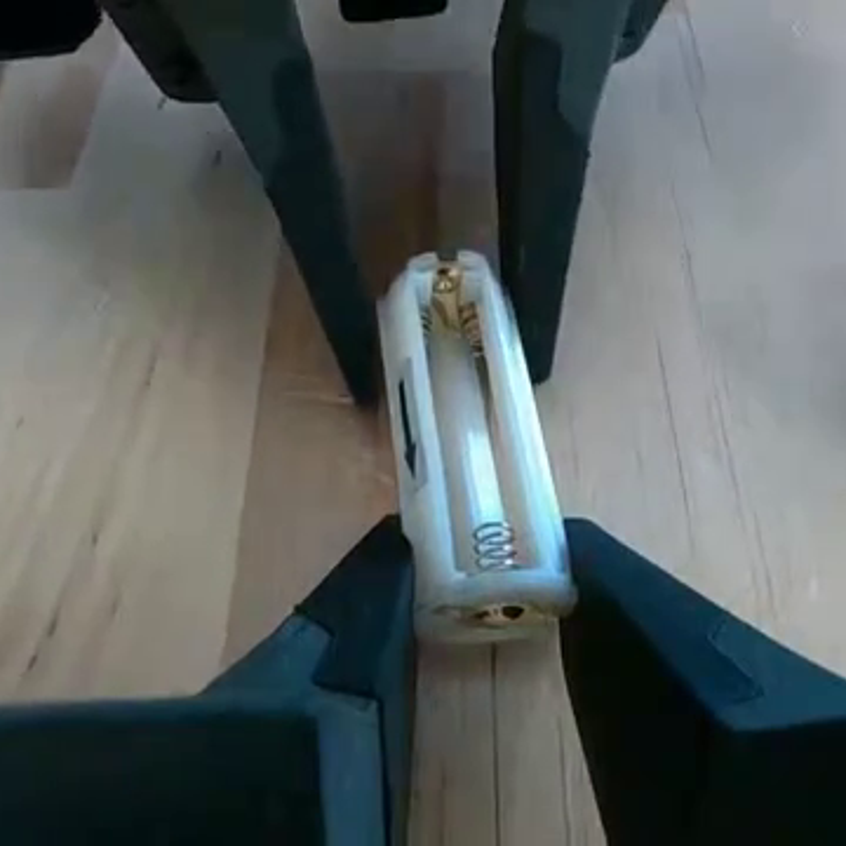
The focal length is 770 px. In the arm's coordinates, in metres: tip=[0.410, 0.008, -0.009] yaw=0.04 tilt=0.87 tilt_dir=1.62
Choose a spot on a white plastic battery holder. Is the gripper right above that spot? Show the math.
White plastic battery holder: pixel (468, 447)
Spot straight below the gripper: (504, 555)
Error right in the image ≈ -0.006 m
Error up in the image ≈ 0.010 m
Image right, in the arm's axes = (cos(yaw), sin(yaw)) = (cos(0.04), sin(0.04)) = (0.999, 0.040)
Image up, in the arm's axes = (-sin(yaw), cos(yaw)) = (-0.040, 0.999)
Move = error right × image right + error up × image up = -0.006 × (0.999, 0.040) + 0.010 × (-0.040, 0.999) = (-0.006, 0.010) m
New position = tip + move = (0.410, 0.008) + (-0.006, 0.010) = (0.404, 0.018) m
Length of the move = √((-0.006)² + 0.010²) = 0.012 m
Lined up (within 0.02 m)? 0.012 < 0.02, so yes
